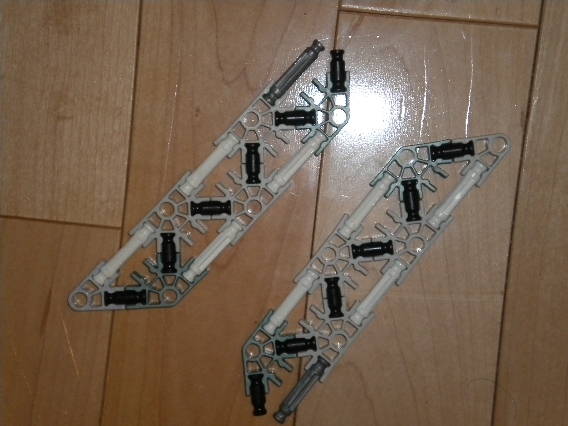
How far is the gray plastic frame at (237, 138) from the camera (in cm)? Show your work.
Endpoints: (341, 51), (95, 311)
Actual span ≈ 15.2 cm
Apparent span = √((341 − 95)² + (311 − 51)²) = 358 px
Focal length ≈ 1110 px
Distance from the camera = focal length × actual span ÷ apparent span = 1110 × 15.2 ÷ 358 = 47.1 cm
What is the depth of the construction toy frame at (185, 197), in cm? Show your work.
Endpoints: (342, 50), (96, 309)
Actual span ≈ 15.2 cm
Apparent span = √((342 − 96)² + (309 − 50)²) = 357 px
Distance from the camera = focal length × actual span ÷ apparent span = 1110 × 15.2 ÷ 357 = 47.3 cm
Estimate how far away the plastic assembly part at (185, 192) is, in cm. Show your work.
Endpoints: (342, 49), (96, 309)
Actual span ≈ 15.2 cm
Apparent span = √((342 − 96)² + (309 − 49)²) = 358 px
Distance from the camera = focal length × actual span ÷ apparent span = 1110 × 15.2 ÷ 358 = 47.1 cm
